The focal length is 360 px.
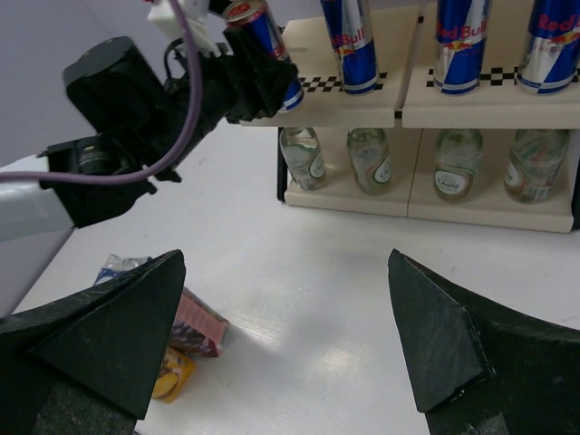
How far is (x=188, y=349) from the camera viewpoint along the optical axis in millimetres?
529

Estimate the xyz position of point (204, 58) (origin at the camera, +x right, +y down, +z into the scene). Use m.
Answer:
(-0.091, -0.155, 0.349)

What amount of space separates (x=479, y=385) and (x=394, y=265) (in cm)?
6.8

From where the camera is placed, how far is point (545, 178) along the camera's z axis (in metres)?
0.483

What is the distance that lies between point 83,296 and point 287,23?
656 mm

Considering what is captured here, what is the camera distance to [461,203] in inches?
22.24

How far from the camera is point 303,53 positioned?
0.573 m

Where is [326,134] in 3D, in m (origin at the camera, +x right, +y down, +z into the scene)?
(0.062, -0.169, 0.742)

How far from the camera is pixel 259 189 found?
29.51 inches

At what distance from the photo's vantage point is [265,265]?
64.1 centimetres

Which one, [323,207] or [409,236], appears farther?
[323,207]

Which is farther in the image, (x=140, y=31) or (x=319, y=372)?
(x=140, y=31)

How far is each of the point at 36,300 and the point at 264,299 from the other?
0.532m

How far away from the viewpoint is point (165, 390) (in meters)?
0.522

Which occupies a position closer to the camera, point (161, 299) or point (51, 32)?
point (161, 299)

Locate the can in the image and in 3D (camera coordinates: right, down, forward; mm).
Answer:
(263, 42), at (-38, -195, 398)

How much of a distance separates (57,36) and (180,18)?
0.674m

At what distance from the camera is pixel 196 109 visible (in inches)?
13.02
